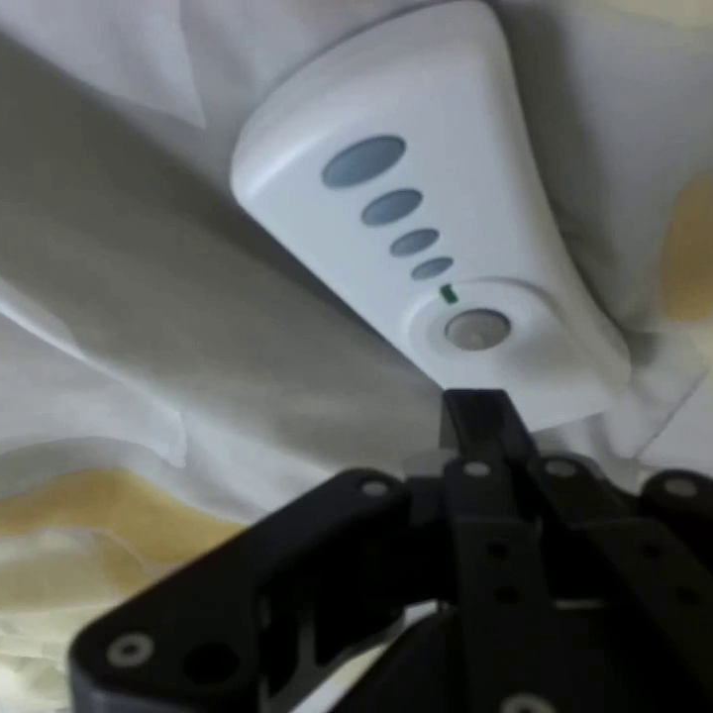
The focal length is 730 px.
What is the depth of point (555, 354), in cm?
18.0
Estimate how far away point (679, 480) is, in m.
0.12
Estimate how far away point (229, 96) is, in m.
0.15
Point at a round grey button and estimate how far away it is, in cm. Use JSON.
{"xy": [477, 331], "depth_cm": 17.3}
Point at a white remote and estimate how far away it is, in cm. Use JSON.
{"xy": [483, 198], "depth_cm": 14.5}
